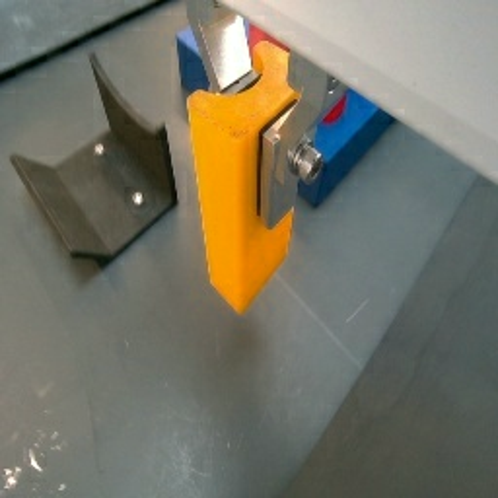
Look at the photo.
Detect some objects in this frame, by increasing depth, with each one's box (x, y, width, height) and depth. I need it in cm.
1. blue block: [177, 27, 216, 179], 28.8 cm
2. black plastic bracket: [12, 54, 165, 207], 31.0 cm

